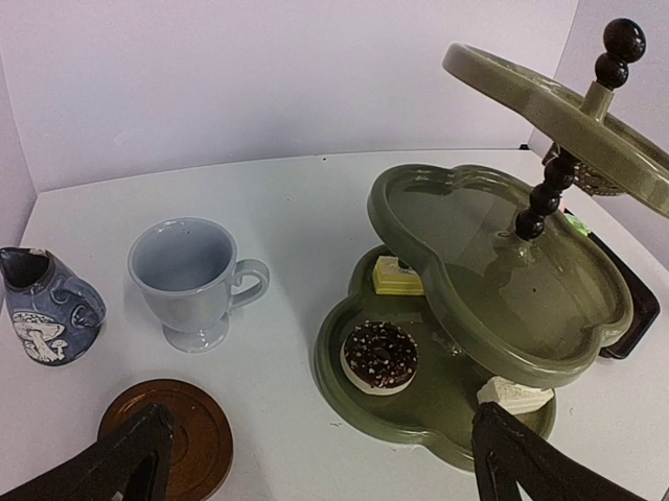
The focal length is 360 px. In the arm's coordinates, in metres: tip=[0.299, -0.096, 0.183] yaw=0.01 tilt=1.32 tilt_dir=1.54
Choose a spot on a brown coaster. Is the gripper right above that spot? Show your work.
Brown coaster: pixel (200, 443)
Where the gripper would land: below the picture
Error right in the picture ≈ -0.070 m
Error up in the picture ≈ 0.044 m
Picture right, in the arm's axes = (cos(yaw), sin(yaw)) = (cos(0.01), sin(0.01)) = (1.000, 0.010)
Picture up, in the arm's axes = (-sin(yaw), cos(yaw)) = (-0.010, 1.000)
Move = error right * picture right + error up * picture up = -0.070 * (1.000, 0.010) + 0.044 * (-0.010, 1.000) = (-0.070, 0.043) m
Target = tip + move = (0.299, -0.096) + (-0.070, 0.043) = (0.229, -0.053) m
Length of the move = sqrt((-0.070)^2 + 0.043^2) = 0.082 m
Lined up (within 0.02 m)? 0.082 >= 0.02, so no
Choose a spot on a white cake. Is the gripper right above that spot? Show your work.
White cake: pixel (514, 394)
Where the gripper would land: below the picture
Error right in the picture ≈ 0.192 m
Error up in the picture ≈ 0.082 m
Picture right, in the arm's axes = (cos(yaw), sin(yaw)) = (cos(0.01), sin(0.01)) = (1.000, 0.010)
Picture up, in the arm's axes = (-sin(yaw), cos(yaw)) = (-0.010, 1.000)
Move = error right * picture right + error up * picture up = 0.192 * (1.000, 0.010) + 0.082 * (-0.010, 1.000) = (0.191, 0.084) m
Target = tip + move = (0.299, -0.096) + (0.191, 0.084) = (0.490, -0.012) m
Length of the move = sqrt(0.191^2 + 0.084^2) = 0.209 m
Lined up (within 0.02 m)? 0.209 >= 0.02, so no
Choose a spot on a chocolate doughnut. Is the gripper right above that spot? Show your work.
Chocolate doughnut: pixel (379, 357)
Where the gripper would land: below the picture
Error right in the picture ≈ 0.069 m
Error up in the picture ≈ 0.122 m
Picture right, in the arm's axes = (cos(yaw), sin(yaw)) = (cos(0.01), sin(0.01)) = (1.000, 0.010)
Picture up, in the arm's axes = (-sin(yaw), cos(yaw)) = (-0.010, 1.000)
Move = error right * picture right + error up * picture up = 0.069 * (1.000, 0.010) + 0.122 * (-0.010, 1.000) = (0.068, 0.123) m
Target = tip + move = (0.299, -0.096) + (0.068, 0.123) = (0.367, 0.027) m
Length of the move = sqrt(0.068^2 + 0.123^2) = 0.141 m
Lined up (within 0.02 m)? 0.141 >= 0.02, so no
